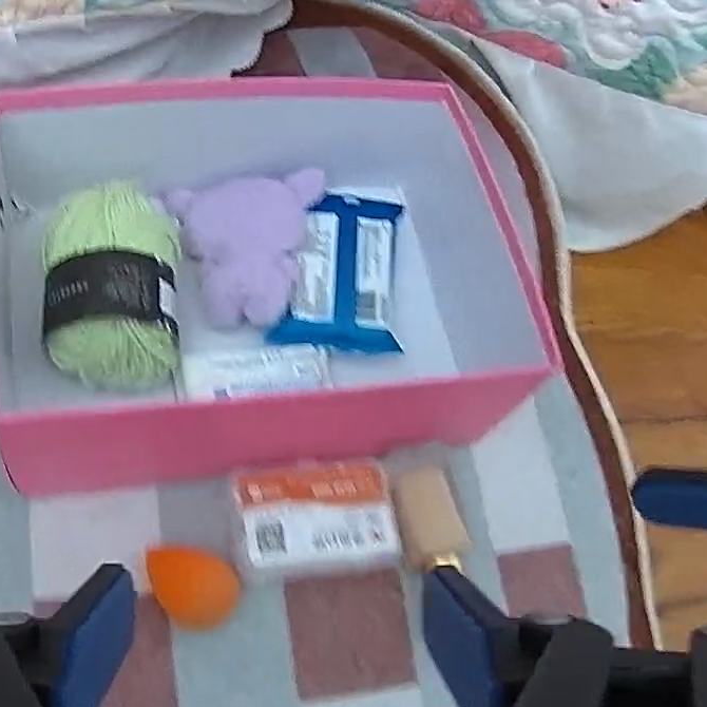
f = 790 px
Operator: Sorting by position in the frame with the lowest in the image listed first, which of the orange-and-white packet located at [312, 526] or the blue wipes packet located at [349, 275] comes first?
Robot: the orange-and-white packet
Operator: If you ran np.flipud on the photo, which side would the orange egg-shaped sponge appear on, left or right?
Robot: left
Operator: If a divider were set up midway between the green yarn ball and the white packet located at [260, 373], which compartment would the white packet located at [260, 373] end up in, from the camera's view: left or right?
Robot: right
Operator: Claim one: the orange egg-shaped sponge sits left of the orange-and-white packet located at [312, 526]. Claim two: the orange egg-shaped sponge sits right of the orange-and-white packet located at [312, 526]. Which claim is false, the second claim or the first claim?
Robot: the second claim
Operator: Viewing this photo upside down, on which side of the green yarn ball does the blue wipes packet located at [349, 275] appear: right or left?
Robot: left
